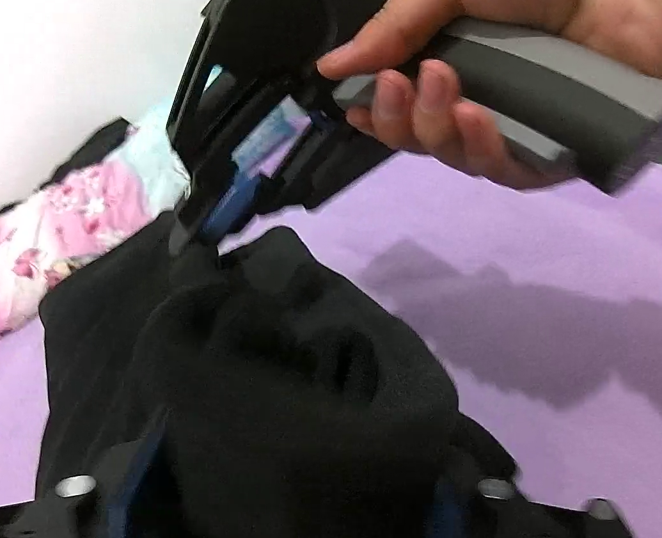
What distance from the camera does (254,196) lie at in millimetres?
156

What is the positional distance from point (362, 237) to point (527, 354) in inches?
9.34

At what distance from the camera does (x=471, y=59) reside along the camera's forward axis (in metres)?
0.095

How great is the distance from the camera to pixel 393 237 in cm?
41.8

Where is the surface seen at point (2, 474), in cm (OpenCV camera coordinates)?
(-35.9, 21.7, 28.0)

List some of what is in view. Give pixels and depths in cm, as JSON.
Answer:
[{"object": "purple bedspread", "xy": [579, 259], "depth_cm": 28.4}]

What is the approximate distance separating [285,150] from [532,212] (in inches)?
21.22

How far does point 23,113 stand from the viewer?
0.785 m

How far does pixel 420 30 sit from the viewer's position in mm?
98

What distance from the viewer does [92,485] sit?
0.205 ft

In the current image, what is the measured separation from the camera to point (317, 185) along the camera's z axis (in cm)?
17.0

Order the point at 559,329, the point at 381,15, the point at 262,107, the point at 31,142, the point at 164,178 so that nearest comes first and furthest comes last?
1. the point at 381,15
2. the point at 262,107
3. the point at 559,329
4. the point at 164,178
5. the point at 31,142

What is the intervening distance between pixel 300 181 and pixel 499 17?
10.4 cm

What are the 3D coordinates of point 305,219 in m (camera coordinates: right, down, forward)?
(-0.033, -0.067, 0.531)

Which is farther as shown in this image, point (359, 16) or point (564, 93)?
point (359, 16)

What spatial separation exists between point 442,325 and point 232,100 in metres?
0.238

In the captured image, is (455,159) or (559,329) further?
(559,329)

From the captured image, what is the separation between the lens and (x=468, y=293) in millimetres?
317
